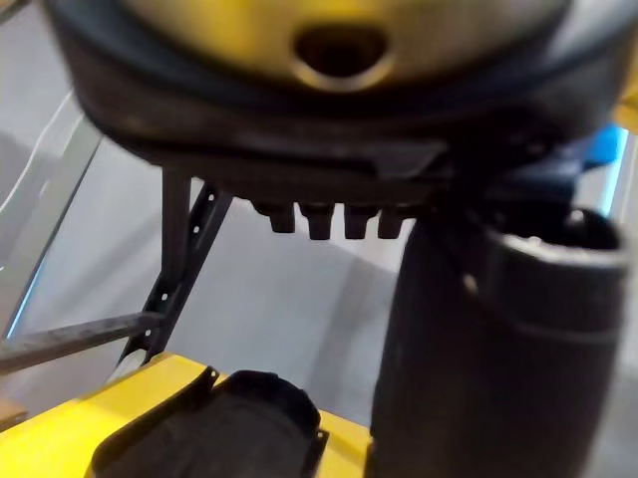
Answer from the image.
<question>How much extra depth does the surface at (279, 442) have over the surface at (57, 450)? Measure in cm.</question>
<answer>Around 7.5cm deeper.</answer>
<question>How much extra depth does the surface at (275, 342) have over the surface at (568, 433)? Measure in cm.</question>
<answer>Around 76.7cm deeper.</answer>
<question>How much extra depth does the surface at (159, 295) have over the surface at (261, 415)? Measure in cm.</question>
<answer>Around 14.7cm deeper.</answer>
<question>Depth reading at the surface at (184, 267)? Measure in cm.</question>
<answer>It's roughly 48.7cm from the lens.</answer>
